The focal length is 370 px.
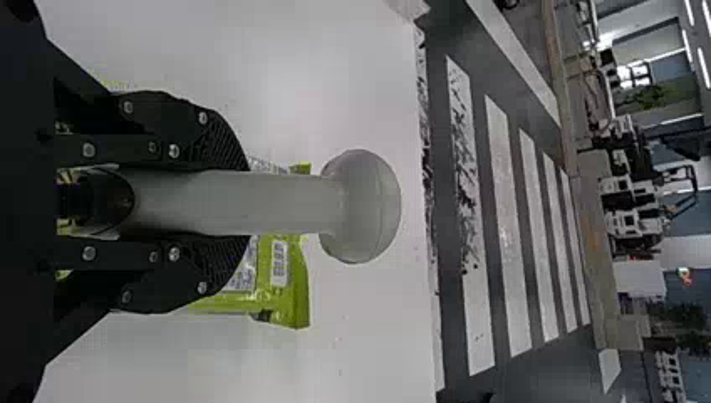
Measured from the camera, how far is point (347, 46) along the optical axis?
54.6cm

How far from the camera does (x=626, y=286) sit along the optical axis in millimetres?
7084

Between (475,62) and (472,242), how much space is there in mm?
1690

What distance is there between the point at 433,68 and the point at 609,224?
719.0cm

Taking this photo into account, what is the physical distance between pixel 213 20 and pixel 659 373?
1521.0 cm

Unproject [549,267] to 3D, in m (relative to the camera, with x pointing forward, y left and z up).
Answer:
(4.015, -2.082, -0.752)

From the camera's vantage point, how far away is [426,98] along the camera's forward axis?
2.394 meters

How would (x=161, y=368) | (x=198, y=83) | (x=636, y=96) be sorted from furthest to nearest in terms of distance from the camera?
(x=636, y=96) > (x=198, y=83) > (x=161, y=368)

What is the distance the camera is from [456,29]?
3.044m

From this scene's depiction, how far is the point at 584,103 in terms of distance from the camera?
7.886m

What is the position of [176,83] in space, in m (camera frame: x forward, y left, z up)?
(0.334, 0.170, 0.108)

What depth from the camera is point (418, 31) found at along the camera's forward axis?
246.8cm

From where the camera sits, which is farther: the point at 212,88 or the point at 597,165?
the point at 597,165

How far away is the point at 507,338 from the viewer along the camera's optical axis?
2.794m

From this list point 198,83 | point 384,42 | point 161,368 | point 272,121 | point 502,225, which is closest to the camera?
point 161,368

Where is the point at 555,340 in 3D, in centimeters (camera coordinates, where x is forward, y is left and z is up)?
(378.9, -204.0, -146.8)

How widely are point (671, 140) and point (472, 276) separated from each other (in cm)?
466.5

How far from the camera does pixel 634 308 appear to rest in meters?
7.542

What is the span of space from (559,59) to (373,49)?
269.23 inches

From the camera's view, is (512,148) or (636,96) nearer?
(512,148)

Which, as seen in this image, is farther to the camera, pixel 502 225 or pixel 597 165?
pixel 597 165

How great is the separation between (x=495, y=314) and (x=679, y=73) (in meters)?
13.540

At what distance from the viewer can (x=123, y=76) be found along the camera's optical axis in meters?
0.299
